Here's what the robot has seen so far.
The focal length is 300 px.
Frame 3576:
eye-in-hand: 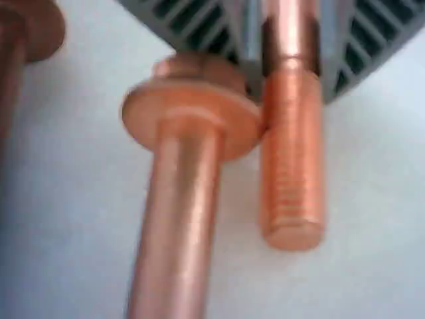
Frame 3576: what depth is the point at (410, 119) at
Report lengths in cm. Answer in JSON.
{"value_cm": 10.0}
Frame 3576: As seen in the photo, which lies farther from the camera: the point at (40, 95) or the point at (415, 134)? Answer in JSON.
{"value": "point at (40, 95)"}
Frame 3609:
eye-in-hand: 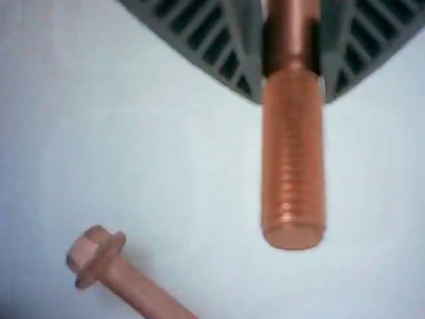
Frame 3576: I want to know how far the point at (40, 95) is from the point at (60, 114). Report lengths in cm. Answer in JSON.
{"value_cm": 1.0}
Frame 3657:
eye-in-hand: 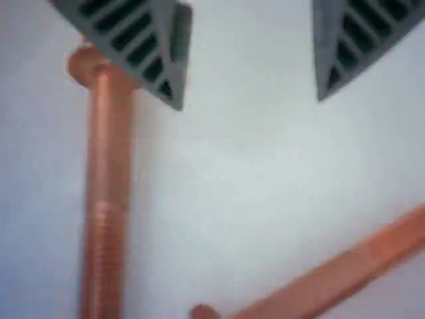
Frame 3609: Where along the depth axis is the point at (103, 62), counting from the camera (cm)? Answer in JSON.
{"value_cm": 19.9}
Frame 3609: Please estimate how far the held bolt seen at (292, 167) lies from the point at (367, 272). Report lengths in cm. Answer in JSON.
{"value_cm": 23.3}
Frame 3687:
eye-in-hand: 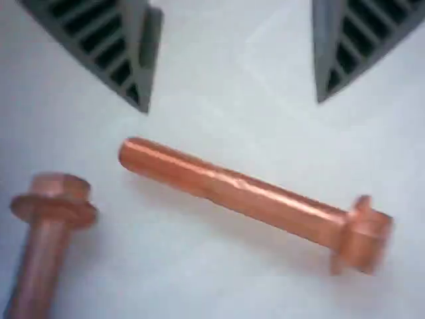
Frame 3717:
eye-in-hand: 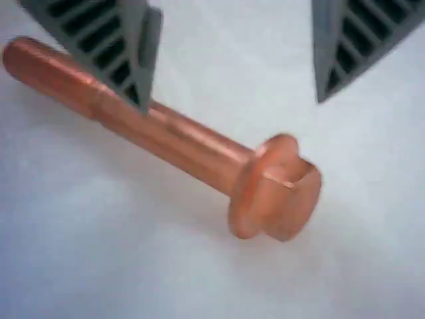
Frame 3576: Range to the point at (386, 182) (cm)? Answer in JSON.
{"value_cm": 11.2}
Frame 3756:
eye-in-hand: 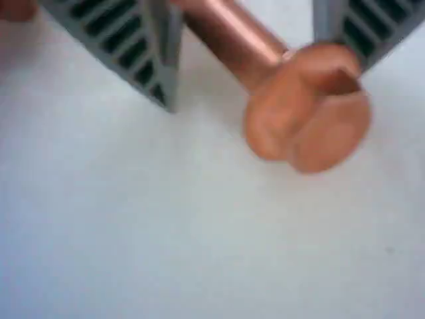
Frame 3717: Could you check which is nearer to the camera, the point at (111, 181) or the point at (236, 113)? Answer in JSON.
{"value": "point at (236, 113)"}
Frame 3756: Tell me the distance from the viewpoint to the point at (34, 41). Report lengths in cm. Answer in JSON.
{"value_cm": 10.7}
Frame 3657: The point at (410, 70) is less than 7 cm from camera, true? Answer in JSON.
{"value": false}
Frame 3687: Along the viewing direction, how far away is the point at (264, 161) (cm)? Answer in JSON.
{"value_cm": 18.8}
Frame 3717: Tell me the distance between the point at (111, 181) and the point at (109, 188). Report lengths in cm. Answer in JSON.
{"value_cm": 0.6}
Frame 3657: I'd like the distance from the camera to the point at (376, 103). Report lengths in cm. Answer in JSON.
{"value_cm": 15.2}
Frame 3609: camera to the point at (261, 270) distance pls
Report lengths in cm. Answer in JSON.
{"value_cm": 25.9}
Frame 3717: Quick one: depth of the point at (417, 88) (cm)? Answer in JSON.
{"value_cm": 13.3}
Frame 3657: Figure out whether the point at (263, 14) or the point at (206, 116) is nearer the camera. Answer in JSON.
{"value": "point at (263, 14)"}
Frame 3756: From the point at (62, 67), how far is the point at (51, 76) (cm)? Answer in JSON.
{"value_cm": 0.5}
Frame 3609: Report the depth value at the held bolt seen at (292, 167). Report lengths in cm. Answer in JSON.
{"value_cm": 8.0}
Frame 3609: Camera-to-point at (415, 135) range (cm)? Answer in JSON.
{"value_cm": 21.2}
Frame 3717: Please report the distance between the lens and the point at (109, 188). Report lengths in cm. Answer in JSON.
{"value_cm": 17.4}
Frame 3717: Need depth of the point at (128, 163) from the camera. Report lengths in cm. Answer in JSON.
{"value_cm": 16.3}
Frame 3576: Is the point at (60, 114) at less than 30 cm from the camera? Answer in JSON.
{"value": true}
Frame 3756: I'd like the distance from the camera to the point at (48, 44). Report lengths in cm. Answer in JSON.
{"value_cm": 10.7}
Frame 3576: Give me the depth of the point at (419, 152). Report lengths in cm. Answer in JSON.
{"value_cm": 10.5}
